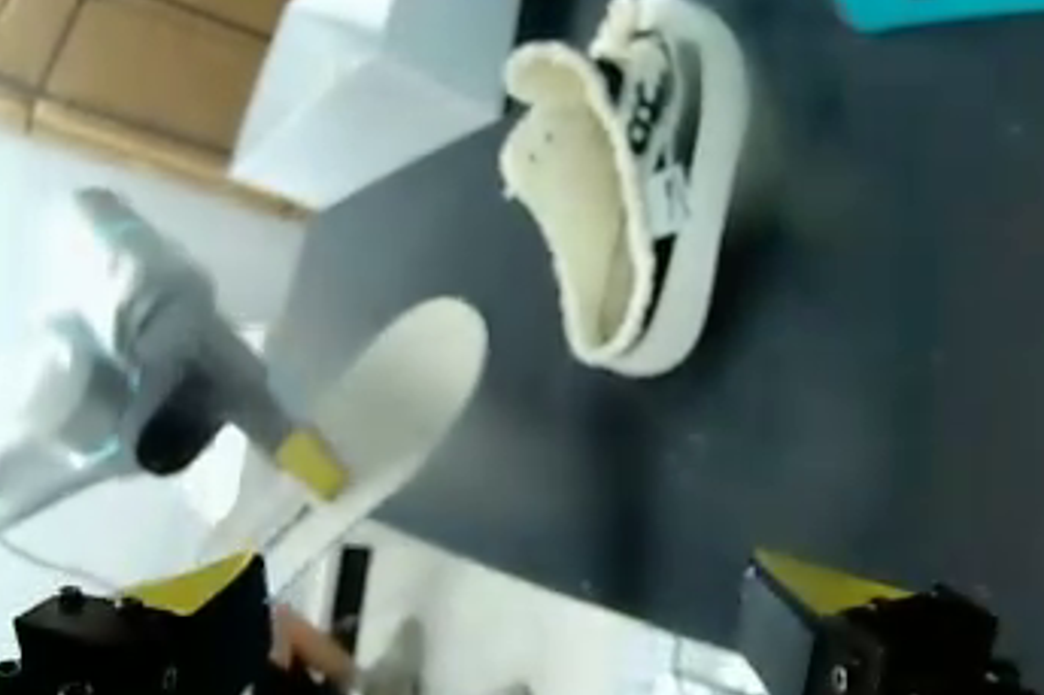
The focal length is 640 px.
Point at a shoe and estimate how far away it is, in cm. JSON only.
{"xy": [623, 150], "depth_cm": 31.2}
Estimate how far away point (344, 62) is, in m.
0.862
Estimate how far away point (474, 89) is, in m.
0.558
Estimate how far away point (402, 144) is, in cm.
64.7
